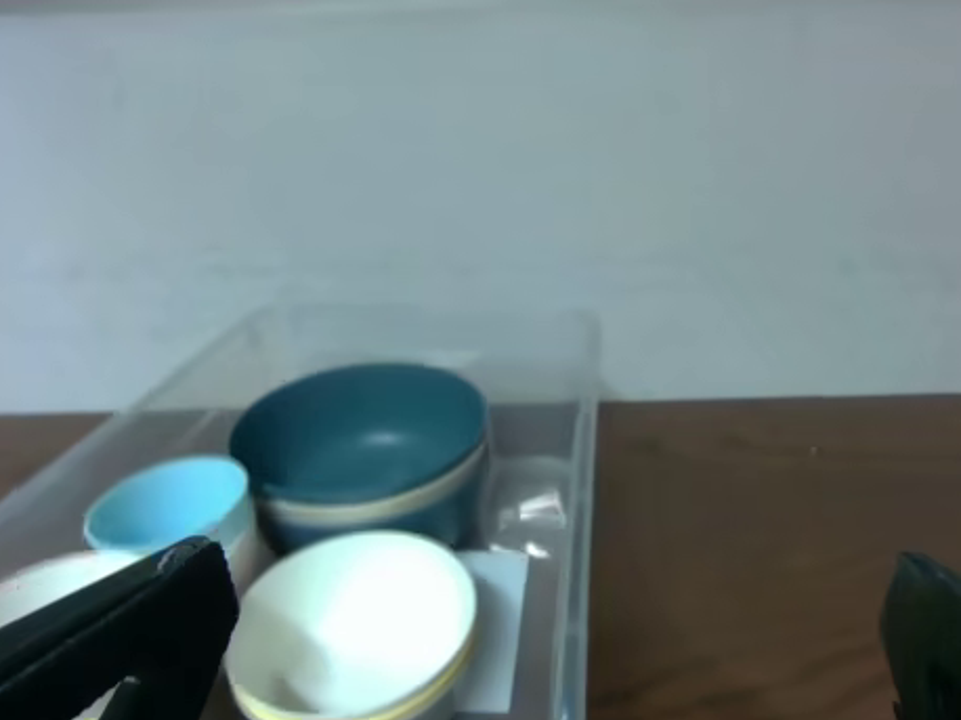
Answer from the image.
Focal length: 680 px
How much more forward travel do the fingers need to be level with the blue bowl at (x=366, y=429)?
Still 37 cm.
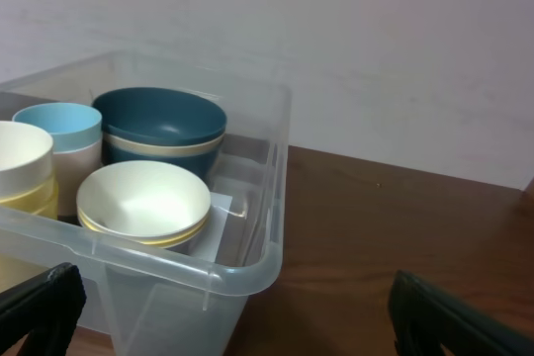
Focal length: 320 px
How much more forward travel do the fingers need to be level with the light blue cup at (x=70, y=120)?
Still 25 cm.
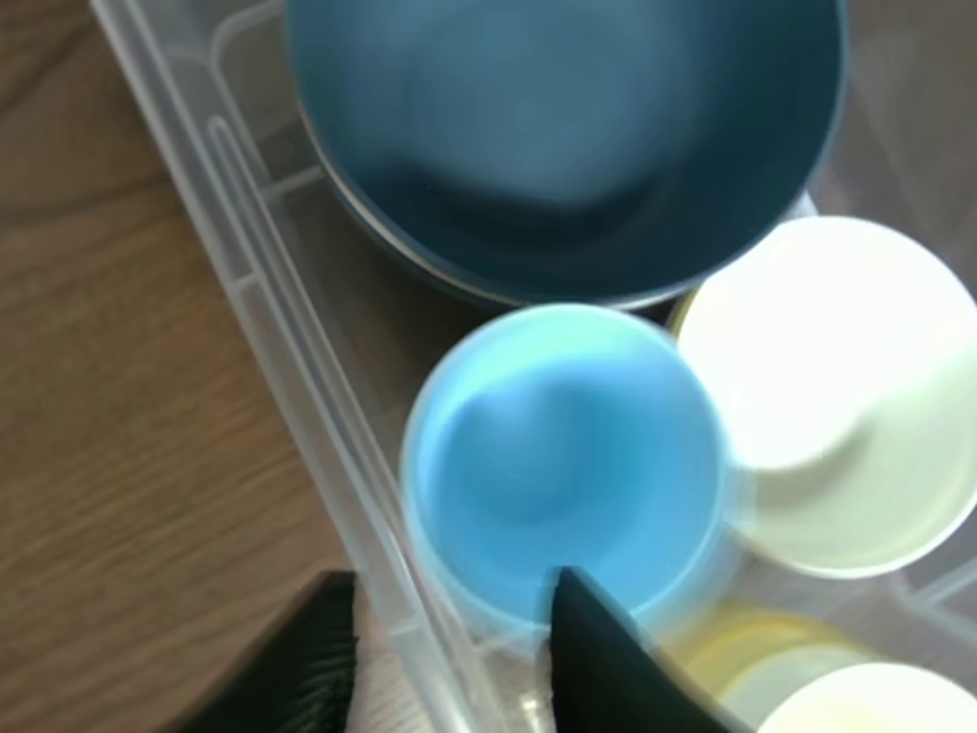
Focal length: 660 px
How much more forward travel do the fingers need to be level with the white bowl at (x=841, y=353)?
Still 17 cm.
